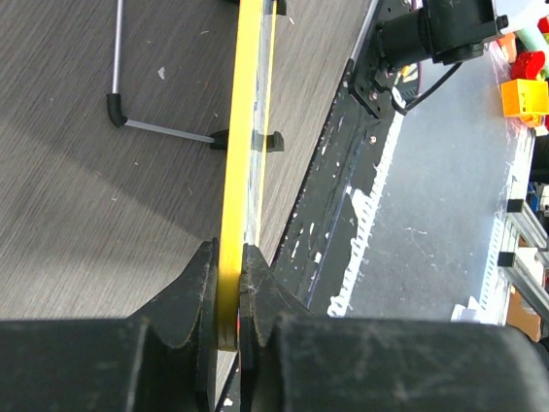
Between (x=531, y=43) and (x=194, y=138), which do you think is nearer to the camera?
(x=194, y=138)

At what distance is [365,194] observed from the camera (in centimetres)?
54.1

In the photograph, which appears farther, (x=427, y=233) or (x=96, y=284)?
(x=427, y=233)

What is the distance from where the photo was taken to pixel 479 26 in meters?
0.454

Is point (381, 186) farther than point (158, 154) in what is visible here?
Yes

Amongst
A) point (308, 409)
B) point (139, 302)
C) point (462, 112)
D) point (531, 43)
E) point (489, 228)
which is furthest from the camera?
point (531, 43)

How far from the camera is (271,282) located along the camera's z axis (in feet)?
0.342

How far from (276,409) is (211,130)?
0.364m

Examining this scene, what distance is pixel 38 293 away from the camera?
27.6 centimetres

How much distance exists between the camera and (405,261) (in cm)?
59.7

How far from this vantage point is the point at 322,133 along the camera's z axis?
49.3cm

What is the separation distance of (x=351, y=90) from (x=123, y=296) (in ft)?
1.192

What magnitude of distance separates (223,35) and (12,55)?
0.192 meters

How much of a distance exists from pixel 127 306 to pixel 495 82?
805 mm

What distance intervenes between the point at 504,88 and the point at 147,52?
2.474ft

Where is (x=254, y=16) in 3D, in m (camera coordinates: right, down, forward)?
(-0.006, -0.053, 0.117)

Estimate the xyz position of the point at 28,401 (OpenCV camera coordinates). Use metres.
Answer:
(-0.018, 0.014, 0.029)

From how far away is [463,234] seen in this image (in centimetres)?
72.4

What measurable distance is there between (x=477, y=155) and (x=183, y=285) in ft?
2.553

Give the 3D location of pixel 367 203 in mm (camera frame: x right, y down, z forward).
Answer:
(115, -3, 542)

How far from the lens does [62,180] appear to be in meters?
0.290

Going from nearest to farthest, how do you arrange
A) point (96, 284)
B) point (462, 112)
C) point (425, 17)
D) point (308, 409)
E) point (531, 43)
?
point (308, 409) < point (96, 284) < point (425, 17) < point (462, 112) < point (531, 43)

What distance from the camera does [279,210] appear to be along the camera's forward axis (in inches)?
17.22
